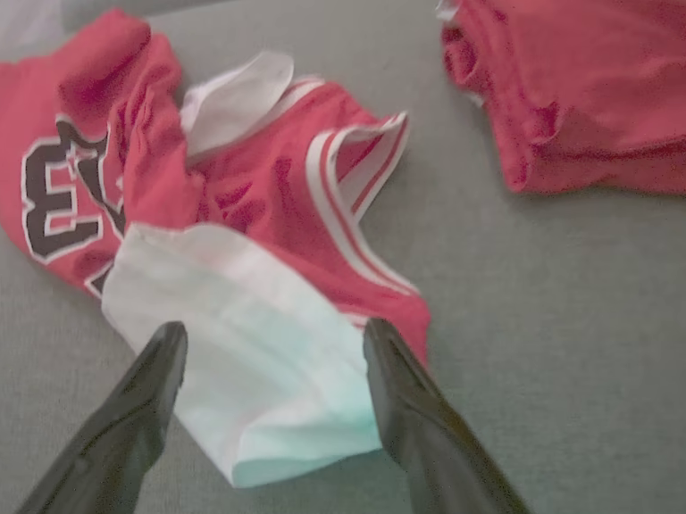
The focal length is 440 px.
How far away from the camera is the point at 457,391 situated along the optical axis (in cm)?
19.8

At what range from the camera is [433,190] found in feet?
0.83

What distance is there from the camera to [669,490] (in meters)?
0.18

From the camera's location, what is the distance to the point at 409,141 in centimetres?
27.6

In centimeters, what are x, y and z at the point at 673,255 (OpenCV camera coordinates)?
(15.5, 0.0, 23.2)

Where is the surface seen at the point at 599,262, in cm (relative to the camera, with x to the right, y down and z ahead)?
(12.0, 0.4, 23.0)

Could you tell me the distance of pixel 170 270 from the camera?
0.15 metres

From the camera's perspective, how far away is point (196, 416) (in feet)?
0.50

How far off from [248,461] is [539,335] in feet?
0.46

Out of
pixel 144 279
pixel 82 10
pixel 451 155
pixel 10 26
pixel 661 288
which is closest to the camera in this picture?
pixel 144 279

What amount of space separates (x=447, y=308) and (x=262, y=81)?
0.568 ft

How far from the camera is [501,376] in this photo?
20.2 centimetres

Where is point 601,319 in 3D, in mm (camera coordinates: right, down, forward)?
(115, 29, 215)

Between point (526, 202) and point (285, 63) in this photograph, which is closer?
point (526, 202)

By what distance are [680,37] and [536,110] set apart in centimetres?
11.1

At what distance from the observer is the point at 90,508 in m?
0.06

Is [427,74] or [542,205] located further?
[427,74]

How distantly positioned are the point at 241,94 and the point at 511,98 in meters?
0.15

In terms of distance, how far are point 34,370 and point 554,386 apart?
0.821ft

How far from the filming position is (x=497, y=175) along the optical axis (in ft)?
0.85

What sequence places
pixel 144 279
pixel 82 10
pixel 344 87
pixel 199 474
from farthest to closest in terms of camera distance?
pixel 82 10
pixel 344 87
pixel 199 474
pixel 144 279

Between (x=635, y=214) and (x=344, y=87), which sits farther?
(x=344, y=87)

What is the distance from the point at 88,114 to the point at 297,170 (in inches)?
5.88
